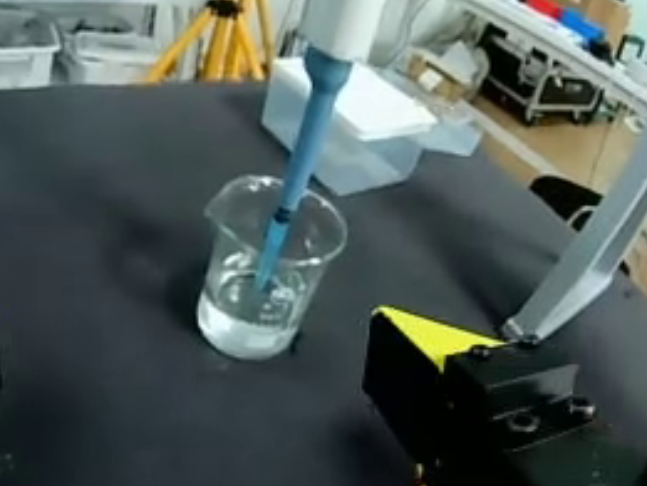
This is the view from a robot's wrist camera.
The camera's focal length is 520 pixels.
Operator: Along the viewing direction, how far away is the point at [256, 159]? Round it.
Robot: Its depth is about 17 inches.
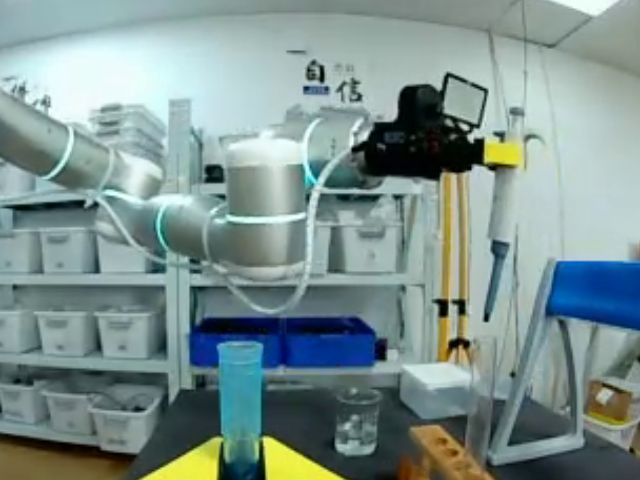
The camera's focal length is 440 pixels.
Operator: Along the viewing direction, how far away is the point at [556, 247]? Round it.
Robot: Its depth is about 109 inches.
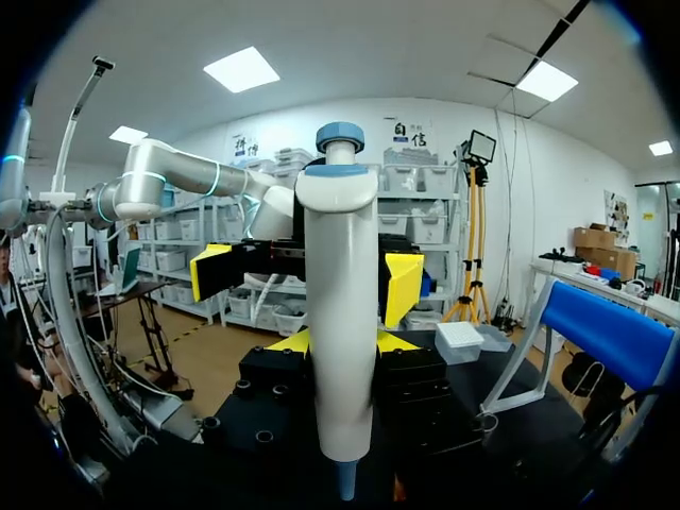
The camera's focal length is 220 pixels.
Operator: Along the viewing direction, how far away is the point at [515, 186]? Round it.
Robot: Its depth is about 79 inches.
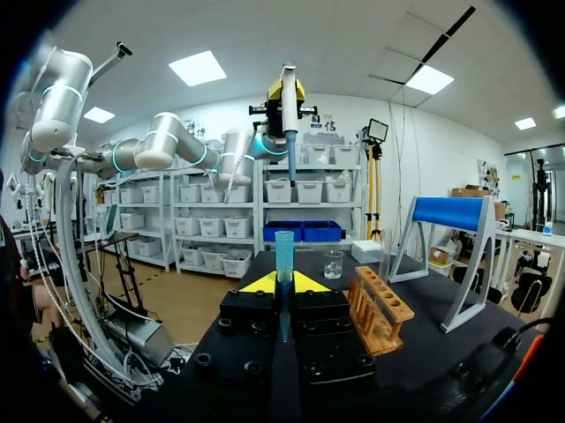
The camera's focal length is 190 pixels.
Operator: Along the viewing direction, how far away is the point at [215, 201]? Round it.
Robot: Its depth is about 84 inches.
